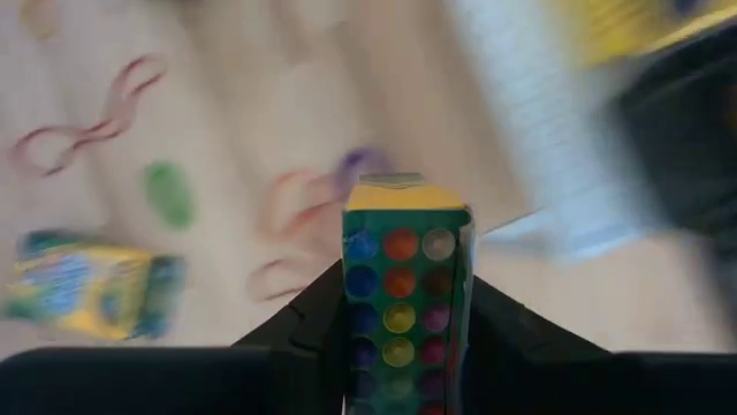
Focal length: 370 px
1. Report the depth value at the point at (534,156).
Its depth is about 37.1 cm.
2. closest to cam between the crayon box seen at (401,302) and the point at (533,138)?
the crayon box seen at (401,302)
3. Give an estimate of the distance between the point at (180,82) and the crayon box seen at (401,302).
34.3 cm or so.
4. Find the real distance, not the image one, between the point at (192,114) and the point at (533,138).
My estimate is 32.9 cm.
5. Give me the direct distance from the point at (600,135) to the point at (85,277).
Around 49.3 cm.
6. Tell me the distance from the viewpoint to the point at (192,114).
Roughly 34.0 cm.
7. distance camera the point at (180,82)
About 34.0 cm from the camera.
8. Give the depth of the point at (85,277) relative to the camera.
I'd say 30.2 cm.
